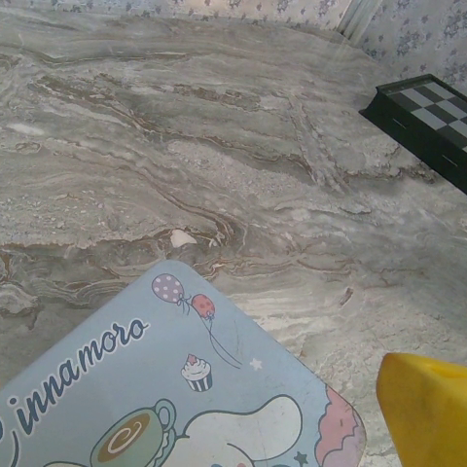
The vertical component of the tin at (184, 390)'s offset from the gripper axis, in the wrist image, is 5.9 centimeters down.
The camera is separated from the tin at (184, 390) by 16.2 centimeters.
